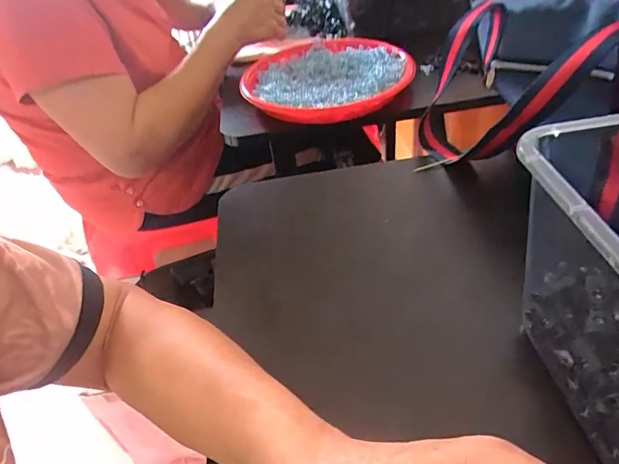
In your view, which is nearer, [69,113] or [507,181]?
[507,181]

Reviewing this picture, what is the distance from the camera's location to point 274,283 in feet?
1.32

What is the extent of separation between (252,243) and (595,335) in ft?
0.95

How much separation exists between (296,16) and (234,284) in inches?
29.88

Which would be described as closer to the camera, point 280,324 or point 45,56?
point 280,324

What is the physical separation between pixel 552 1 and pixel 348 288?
317mm

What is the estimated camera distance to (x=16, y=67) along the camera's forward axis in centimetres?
62.8

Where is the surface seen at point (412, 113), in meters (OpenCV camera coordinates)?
(0.135, -0.155, 0.603)

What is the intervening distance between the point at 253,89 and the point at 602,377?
560 mm

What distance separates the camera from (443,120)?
684mm

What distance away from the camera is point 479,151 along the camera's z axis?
0.46m

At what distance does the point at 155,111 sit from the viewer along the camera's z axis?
0.67 metres

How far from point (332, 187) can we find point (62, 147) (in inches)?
19.94

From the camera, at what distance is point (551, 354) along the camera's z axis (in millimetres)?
296

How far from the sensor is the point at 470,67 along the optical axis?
0.67 metres

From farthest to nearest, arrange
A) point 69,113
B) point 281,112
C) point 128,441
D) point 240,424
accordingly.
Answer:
point 128,441 > point 69,113 > point 281,112 > point 240,424

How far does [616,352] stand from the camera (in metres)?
0.24

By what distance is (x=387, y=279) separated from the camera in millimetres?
398

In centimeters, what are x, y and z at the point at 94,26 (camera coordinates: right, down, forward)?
(-30.1, -28.7, 64.2)

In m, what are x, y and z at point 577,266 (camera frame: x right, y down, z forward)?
(0.182, 0.023, 0.311)

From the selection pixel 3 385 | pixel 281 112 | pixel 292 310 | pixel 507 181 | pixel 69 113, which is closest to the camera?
pixel 3 385

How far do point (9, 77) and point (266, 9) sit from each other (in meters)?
0.39

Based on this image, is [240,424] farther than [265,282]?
No
